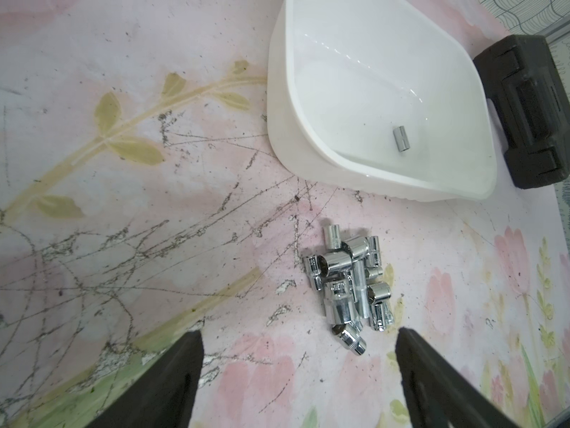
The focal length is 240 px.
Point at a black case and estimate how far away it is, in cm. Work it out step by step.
Location: (516, 67)
Edges: (505, 37), (554, 182)
Span in the image = sqrt((554 - 505)^2 + (182 - 37)^2) = 153 px
Physical span ≈ 22.3 cm
Depth = focal length * physical span / span in the image = 240 * 22.3 / 153 = 35.0 cm
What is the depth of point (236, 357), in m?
0.157
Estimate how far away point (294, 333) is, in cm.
17.8
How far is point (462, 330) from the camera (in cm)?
27.5
